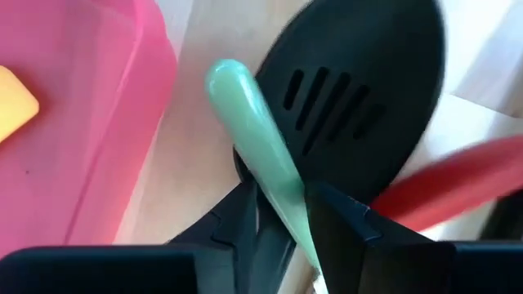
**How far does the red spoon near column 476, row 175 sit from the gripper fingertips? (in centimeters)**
6.7 cm

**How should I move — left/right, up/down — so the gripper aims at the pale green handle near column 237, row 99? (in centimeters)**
1.8 cm to the left / 3.9 cm up

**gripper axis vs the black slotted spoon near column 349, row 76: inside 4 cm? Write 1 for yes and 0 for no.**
0

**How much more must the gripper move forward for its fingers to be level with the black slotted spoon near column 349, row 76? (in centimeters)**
1.4 cm

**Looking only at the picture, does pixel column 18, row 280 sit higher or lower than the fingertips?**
lower

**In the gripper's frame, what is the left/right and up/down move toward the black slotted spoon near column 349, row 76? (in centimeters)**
2.5 cm to the right / 4.4 cm up

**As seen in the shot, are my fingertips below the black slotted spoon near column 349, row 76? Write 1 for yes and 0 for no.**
1

